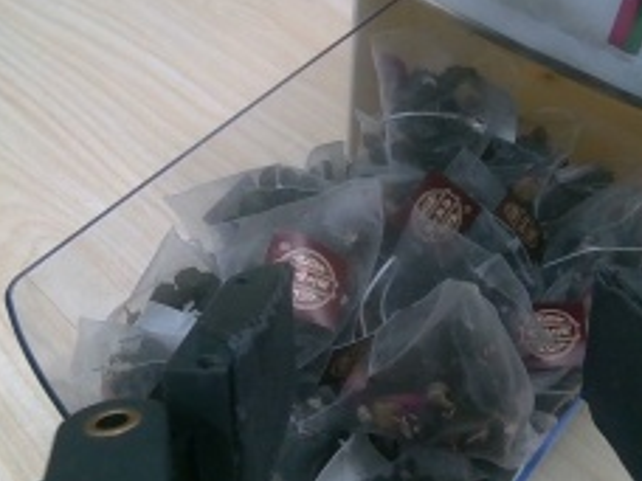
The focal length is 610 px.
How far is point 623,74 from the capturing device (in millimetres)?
132

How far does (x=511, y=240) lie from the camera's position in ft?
0.558

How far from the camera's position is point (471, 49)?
18.3cm

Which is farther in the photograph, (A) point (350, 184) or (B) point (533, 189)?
(B) point (533, 189)

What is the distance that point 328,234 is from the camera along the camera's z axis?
15.2 cm

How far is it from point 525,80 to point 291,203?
81mm

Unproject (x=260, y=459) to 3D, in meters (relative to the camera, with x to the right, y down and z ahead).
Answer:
(-0.008, 0.029, 0.080)

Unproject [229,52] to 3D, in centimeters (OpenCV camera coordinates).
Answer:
(-4.8, -10.1, 33.8)

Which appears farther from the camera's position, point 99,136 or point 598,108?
point 99,136

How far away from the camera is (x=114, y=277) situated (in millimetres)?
170

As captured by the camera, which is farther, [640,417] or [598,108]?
[598,108]

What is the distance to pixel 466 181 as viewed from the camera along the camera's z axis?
18.0 cm

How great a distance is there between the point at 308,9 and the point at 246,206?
232 mm

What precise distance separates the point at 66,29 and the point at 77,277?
0.236 m

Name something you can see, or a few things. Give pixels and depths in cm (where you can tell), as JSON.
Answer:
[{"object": "tea bag", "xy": [443, 378], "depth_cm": 13.1}, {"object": "open clear tray", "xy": [57, 313]}]

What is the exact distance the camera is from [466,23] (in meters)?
0.156

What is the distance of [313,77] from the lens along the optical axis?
192mm

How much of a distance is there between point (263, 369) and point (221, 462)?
0.57 inches
